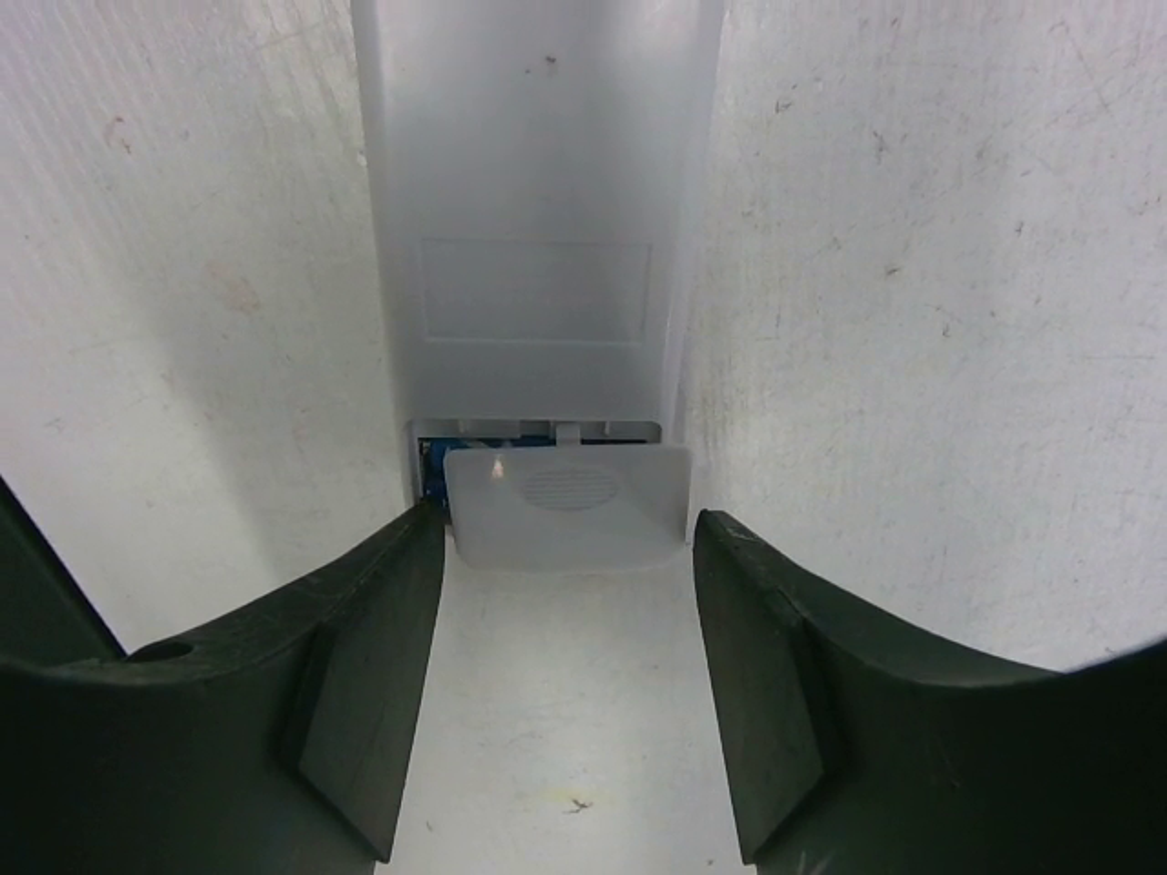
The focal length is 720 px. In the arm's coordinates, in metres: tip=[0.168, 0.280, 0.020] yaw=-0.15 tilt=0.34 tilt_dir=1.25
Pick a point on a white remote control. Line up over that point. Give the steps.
White remote control: pixel (538, 221)
Spot straight below the gripper: (565, 525)
Offset right in the image ≈ -0.003 m
Offset up in the image ≈ 0.063 m
Image right, in the arm's axes = (cos(yaw), sin(yaw)) = (cos(-0.15), sin(-0.15)) = (0.989, -0.149)
Image up, in the arm's axes = (-sin(yaw), cos(yaw)) = (0.149, 0.989)
Move = offset right · image right + offset up · image up = -0.003 · (0.989, -0.149) + 0.063 · (0.149, 0.989) = (0.006, 0.063) m
Target = tip + move = (0.168, 0.280) + (0.006, 0.063) = (0.174, 0.343) m
Distance to move = √(0.006² + 0.063²) = 0.063 m
Lined up to begin with (within 0.02 m)? 0.063 ≥ 0.02, so no
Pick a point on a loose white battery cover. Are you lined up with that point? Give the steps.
Loose white battery cover: pixel (568, 502)
Spot straight below the gripper: (565, 525)
Offset right in the image ≈ 0.001 m
Offset up in the image ≈ 0.009 m
Image right, in the arm's axes = (cos(yaw), sin(yaw)) = (cos(-0.15), sin(-0.15)) = (0.989, -0.149)
Image up, in the arm's axes = (-sin(yaw), cos(yaw)) = (0.149, 0.989)
Move = offset right · image right + offset up · image up = 0.001 · (0.989, -0.149) + 0.009 · (0.149, 0.989) = (0.002, 0.009) m
Target = tip + move = (0.168, 0.280) + (0.002, 0.009) = (0.170, 0.289) m
Distance to move = √(0.002² + 0.009²) = 0.009 m
Lined up (within 0.02 m)? 0.009 < 0.02, so yes
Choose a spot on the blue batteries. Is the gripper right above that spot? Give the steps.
Blue batteries: pixel (480, 440)
Spot straight below the gripper: (565, 525)
Offset right in the image ≈ -0.016 m
Offset up in the image ≈ 0.021 m
Image right, in the arm's axes = (cos(yaw), sin(yaw)) = (cos(-0.15), sin(-0.15)) = (0.989, -0.149)
Image up, in the arm's axes = (-sin(yaw), cos(yaw)) = (0.149, 0.989)
Move = offset right · image right + offset up · image up = -0.016 · (0.989, -0.149) + 0.021 · (0.149, 0.989) = (-0.013, 0.023) m
Target = tip + move = (0.168, 0.280) + (-0.013, 0.023) = (0.155, 0.303) m
Distance to move = √((-0.013)² + 0.023²) = 0.026 m
Lined up (within 0.02 m)? 0.026 ≥ 0.02, so no
